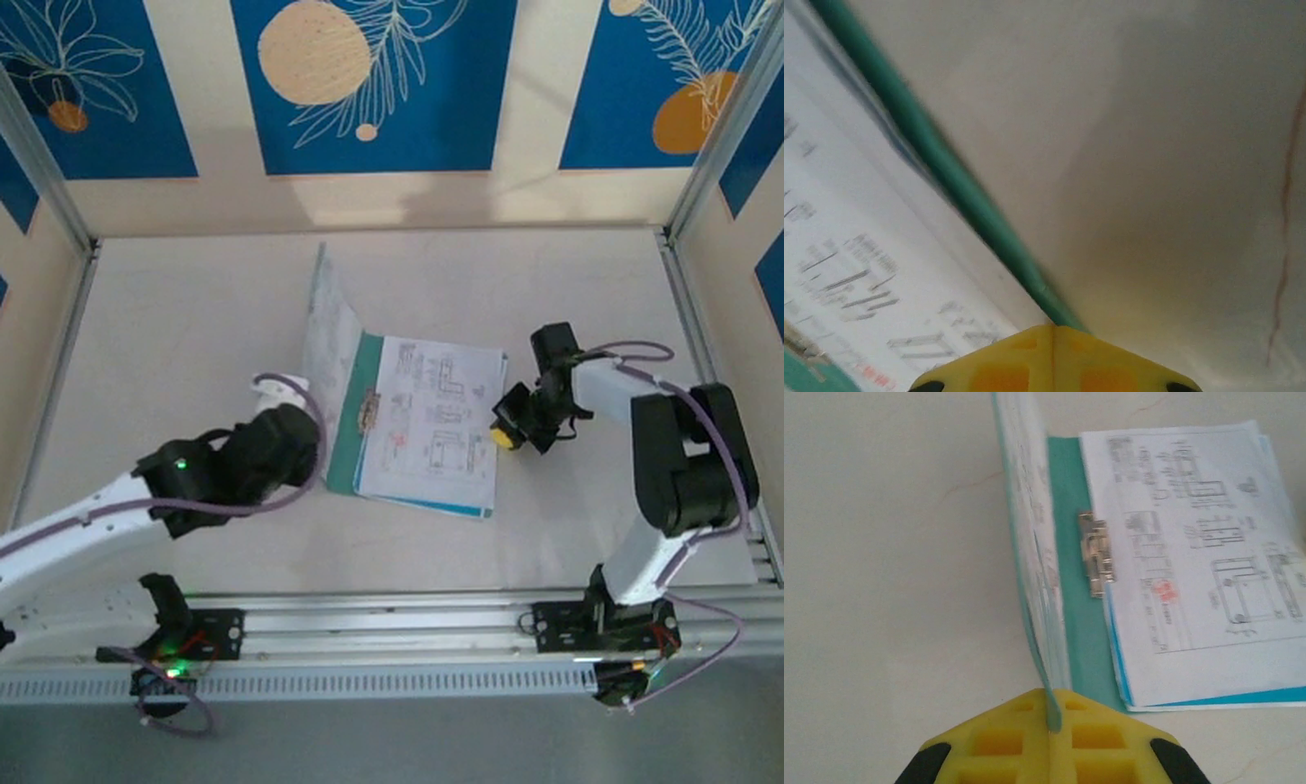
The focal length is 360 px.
[request] Can you confirm the jaws are lined up with the folder at (943, 171) to within 0.9 inches? Return a boolean.
[reply] False
[request] Can you confirm the jaws are lined up with the files at (835, 225) to within 1.7 inches? Return a boolean.
[reply] False
